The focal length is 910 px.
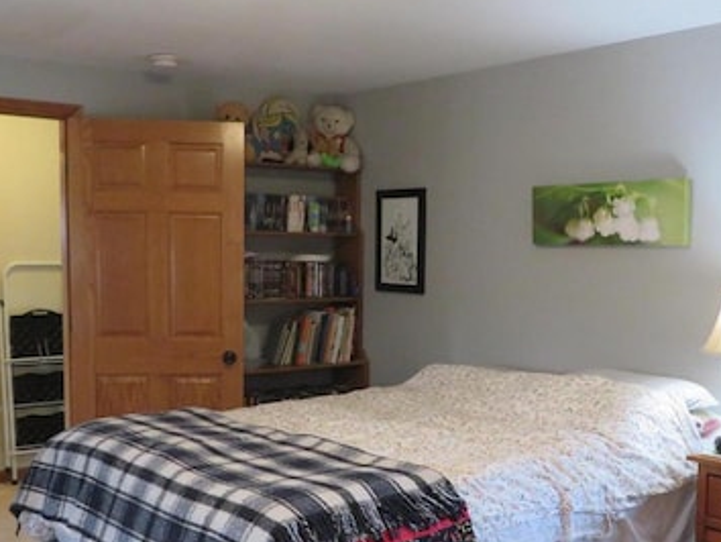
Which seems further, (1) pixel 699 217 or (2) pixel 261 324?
(2) pixel 261 324

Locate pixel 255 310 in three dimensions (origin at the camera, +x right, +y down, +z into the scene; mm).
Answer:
(-577, 222, 5001)

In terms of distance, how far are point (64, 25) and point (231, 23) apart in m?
0.64

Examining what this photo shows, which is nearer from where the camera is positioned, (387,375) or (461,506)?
(461,506)

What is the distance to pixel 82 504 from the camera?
9.14 ft

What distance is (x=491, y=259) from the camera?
4308 millimetres

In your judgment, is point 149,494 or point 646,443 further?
point 646,443

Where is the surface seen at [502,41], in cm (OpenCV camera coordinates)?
(57, -92, 378)

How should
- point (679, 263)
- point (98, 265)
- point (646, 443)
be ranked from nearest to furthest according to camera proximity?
1. point (646, 443)
2. point (679, 263)
3. point (98, 265)

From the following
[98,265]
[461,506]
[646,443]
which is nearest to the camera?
[461,506]

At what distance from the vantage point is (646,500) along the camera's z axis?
9.54 ft

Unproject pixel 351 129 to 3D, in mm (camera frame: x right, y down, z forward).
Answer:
(-51, -770, 5077)

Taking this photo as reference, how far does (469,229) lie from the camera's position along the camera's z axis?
4.43m

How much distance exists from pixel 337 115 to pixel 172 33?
144 cm

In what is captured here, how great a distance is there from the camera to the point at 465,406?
3.64 metres

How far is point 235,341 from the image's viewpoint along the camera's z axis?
14.4ft

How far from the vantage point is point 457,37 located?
3.71 metres

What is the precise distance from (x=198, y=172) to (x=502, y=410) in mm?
1860

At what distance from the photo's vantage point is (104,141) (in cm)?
424

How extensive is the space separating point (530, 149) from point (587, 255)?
582mm

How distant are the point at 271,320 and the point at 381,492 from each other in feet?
9.11

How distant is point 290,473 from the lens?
2.48 metres

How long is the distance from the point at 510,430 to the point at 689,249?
1017 mm
